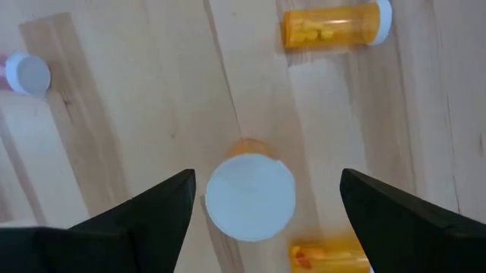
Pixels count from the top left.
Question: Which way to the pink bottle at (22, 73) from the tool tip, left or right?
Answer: Left

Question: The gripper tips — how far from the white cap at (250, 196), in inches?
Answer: 0.6 in

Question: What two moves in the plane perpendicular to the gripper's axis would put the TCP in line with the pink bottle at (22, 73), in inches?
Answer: 6.0 in left, 1.6 in up

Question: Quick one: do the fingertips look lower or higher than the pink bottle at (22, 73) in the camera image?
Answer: Lower

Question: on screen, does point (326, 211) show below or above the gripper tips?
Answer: Below

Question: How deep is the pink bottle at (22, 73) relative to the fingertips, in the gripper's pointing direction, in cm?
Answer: 6.2 cm

